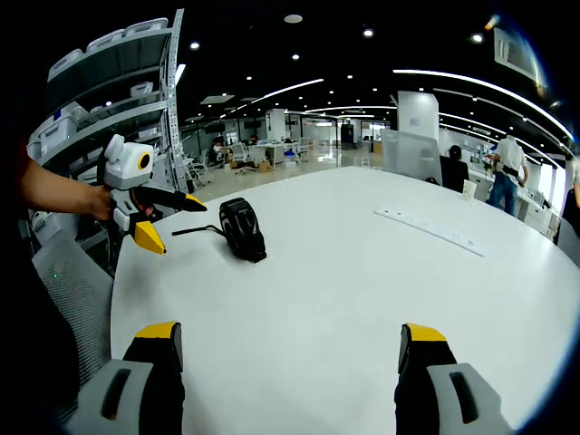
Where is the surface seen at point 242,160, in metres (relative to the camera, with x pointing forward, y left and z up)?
(4.841, 1.358, 1.928)

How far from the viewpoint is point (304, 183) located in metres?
0.693

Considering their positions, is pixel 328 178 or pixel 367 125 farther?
pixel 367 125

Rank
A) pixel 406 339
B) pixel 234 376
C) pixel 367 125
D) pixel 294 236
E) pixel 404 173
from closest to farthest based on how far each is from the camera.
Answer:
pixel 406 339 → pixel 234 376 → pixel 294 236 → pixel 404 173 → pixel 367 125

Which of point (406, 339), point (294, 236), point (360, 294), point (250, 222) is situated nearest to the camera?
point (406, 339)

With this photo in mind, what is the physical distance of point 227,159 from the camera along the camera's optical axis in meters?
5.162

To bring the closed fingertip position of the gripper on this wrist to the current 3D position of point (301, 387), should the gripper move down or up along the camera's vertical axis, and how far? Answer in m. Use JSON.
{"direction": "down", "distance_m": 0.066}

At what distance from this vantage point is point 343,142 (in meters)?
5.350

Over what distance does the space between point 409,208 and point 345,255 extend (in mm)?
287

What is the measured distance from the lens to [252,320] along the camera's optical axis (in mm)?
189

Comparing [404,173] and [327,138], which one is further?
[327,138]

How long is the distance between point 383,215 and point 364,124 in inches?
245.10

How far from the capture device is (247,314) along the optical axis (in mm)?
197

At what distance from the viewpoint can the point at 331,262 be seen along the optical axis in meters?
0.274

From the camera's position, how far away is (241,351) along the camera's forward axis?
15.4cm

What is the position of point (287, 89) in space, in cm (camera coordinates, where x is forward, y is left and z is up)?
(450.4, 13.8, 419.2)

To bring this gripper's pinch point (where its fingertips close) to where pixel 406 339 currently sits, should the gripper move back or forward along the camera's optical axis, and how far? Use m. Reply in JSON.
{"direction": "back", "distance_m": 0.047}

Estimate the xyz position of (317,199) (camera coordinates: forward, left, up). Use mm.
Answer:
(519, -69, 88)

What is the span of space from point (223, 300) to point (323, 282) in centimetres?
13.0

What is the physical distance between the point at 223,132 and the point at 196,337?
256.93 inches

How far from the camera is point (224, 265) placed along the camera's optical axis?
0.286 metres

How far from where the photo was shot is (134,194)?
0.713 feet

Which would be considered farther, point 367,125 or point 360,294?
point 367,125

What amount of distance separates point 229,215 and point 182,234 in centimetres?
19.6

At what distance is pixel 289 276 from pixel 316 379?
5.70 inches

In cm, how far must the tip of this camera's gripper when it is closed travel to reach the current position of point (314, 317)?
7.2

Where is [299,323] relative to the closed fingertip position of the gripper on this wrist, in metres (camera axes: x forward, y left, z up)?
(0.057, -0.003, -0.033)
